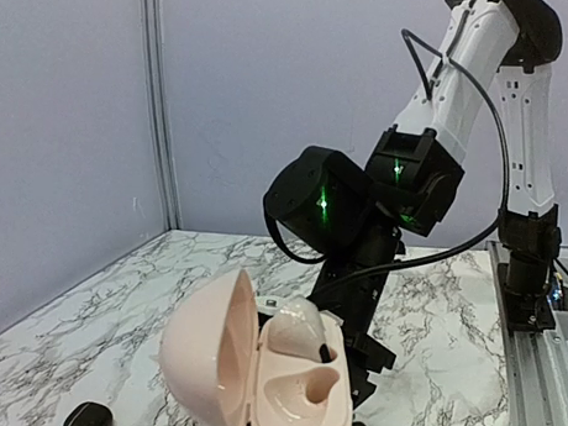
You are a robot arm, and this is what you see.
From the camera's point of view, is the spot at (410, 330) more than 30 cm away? Yes.
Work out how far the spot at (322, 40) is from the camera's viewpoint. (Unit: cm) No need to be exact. 76 cm.
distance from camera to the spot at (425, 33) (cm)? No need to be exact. 69 cm.
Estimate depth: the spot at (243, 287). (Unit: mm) 99 mm.
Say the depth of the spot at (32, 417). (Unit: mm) 373 mm.
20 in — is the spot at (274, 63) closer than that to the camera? No.
